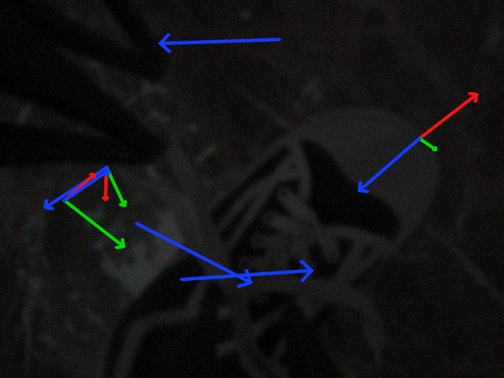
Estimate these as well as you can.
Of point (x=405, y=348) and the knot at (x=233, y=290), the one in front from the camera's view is the knot at (x=233, y=290).
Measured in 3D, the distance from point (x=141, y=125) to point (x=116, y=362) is 10.6 cm.
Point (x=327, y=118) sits 12.7 cm from the camera.
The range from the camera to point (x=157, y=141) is 9.1 cm.
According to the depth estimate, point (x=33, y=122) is 21.3 cm from the camera.
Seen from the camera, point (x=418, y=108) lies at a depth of 15.2 cm.
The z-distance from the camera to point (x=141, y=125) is 8.3 cm.
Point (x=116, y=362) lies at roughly 10.2 cm from the camera.
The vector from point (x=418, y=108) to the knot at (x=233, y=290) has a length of 16.9 cm.
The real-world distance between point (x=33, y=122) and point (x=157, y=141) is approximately 22.4 cm.
